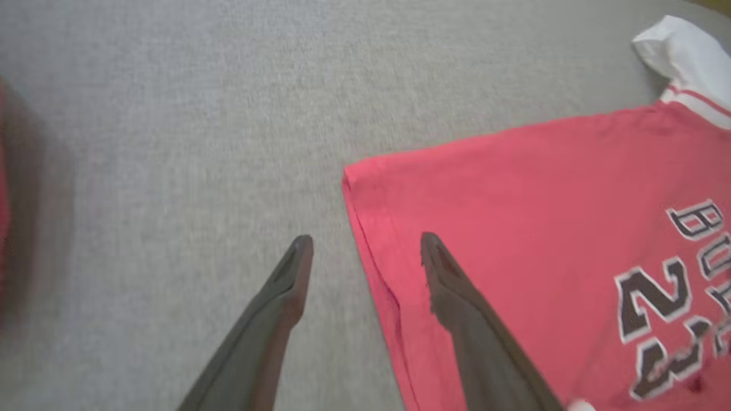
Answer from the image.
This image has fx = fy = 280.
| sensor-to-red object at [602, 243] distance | 18 centimeters |
